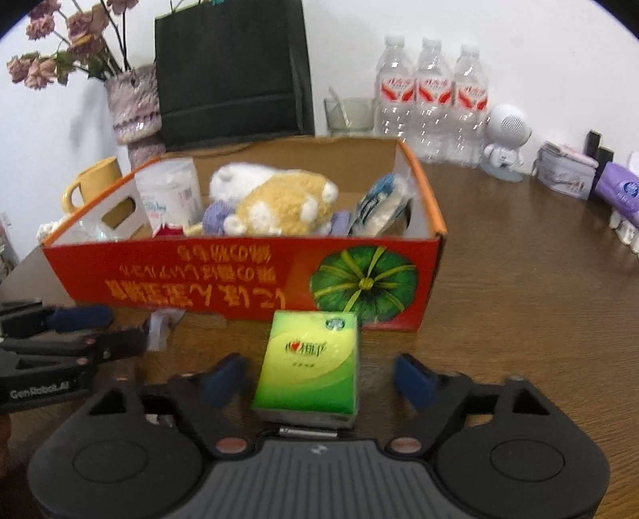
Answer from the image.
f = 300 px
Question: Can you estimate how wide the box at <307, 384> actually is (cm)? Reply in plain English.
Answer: Width-wise, the box at <307, 384> comes in at 5 cm.

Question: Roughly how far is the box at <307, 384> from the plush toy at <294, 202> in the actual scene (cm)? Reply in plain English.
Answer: The direct distance between the box at <307, 384> and the plush toy at <294, 202> works out to 12 cm.

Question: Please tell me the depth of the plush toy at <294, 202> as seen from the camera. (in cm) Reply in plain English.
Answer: The plush toy at <294, 202> lies at roughly 19 cm from the camera.

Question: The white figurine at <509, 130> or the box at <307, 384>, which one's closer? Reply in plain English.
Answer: Depth-wise, of the box at <307, 384> and the white figurine at <509, 130>, the nearer is the box.

